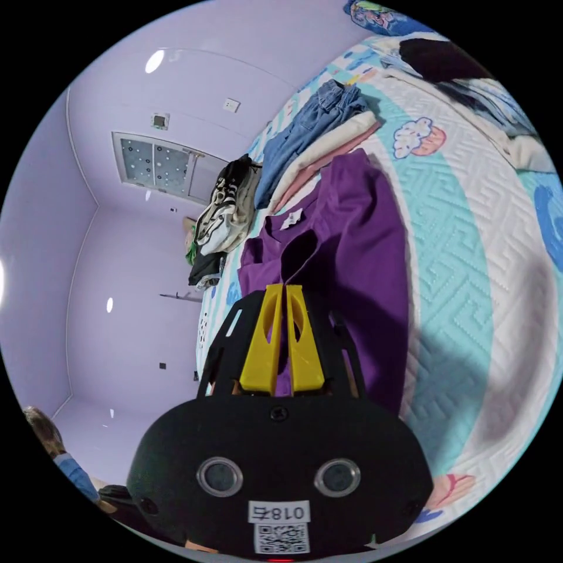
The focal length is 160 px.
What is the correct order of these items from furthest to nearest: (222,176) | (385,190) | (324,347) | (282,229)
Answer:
(222,176), (282,229), (385,190), (324,347)

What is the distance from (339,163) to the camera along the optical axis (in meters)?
0.167

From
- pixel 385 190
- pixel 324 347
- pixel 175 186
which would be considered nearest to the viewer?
pixel 324 347

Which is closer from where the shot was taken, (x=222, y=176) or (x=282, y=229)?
(x=282, y=229)

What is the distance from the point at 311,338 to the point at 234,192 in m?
0.558

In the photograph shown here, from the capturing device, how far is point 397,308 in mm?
134

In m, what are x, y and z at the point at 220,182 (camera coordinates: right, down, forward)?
(-0.204, -0.346, 0.456)

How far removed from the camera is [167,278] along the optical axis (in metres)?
2.295

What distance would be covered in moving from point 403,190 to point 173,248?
9.982 ft

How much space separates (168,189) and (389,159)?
244.1cm

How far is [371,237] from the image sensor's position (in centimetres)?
16.6

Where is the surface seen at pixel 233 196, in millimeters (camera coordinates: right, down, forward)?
(-164, -299, 483)

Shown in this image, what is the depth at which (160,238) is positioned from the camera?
2.273m

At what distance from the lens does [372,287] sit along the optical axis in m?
0.159

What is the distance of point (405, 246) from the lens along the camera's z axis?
14.0 cm

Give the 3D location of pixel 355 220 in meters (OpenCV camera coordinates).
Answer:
(0.087, -0.080, 0.178)

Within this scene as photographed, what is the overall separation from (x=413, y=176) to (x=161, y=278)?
9.803 feet

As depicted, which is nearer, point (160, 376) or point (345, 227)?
point (345, 227)

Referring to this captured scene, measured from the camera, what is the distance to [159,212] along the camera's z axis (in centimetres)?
206.4

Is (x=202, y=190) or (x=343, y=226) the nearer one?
(x=343, y=226)

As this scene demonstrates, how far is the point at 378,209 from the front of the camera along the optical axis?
0.162 meters

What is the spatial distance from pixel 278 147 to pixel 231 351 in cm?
44.9

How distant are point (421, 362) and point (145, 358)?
3.132 metres
